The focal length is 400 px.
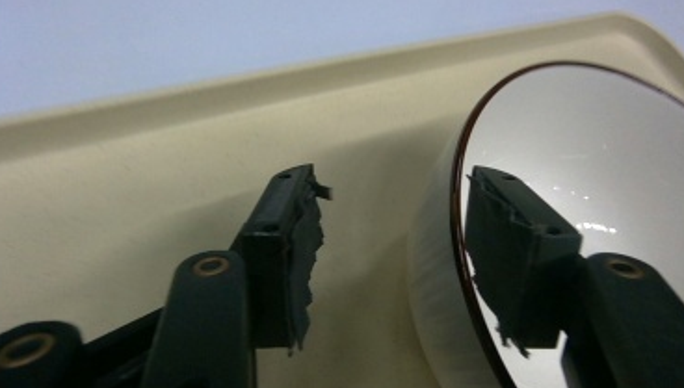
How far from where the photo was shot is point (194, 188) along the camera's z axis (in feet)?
0.43

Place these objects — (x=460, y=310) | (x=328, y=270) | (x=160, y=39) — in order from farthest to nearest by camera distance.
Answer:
(x=160, y=39) → (x=328, y=270) → (x=460, y=310)

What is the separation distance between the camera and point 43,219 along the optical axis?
0.376 feet

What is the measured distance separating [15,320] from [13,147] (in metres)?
0.05

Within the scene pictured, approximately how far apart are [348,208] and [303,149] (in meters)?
0.03

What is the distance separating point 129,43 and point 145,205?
0.07 m

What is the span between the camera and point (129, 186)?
12.5 cm

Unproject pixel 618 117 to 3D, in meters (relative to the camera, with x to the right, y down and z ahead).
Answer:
(0.078, -0.022, 0.110)

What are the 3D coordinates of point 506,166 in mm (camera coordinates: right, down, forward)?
(51, -9, 123)

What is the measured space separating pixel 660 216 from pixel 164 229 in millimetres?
150

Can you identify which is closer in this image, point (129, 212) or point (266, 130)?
point (129, 212)

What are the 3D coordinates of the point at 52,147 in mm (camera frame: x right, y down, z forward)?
(-86, -14, 122)

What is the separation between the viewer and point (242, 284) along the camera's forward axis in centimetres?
6.6

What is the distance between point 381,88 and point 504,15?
0.11 meters

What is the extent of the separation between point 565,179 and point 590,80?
0.127 ft

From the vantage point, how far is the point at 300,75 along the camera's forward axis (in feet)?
0.50

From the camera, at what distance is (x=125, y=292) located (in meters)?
0.11

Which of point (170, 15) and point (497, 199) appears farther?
point (170, 15)

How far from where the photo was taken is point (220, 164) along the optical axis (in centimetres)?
13.6

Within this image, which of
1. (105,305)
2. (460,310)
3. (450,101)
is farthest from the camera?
(450,101)

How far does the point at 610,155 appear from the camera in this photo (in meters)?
0.12

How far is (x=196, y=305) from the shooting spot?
0.06m

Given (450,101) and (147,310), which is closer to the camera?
(147,310)
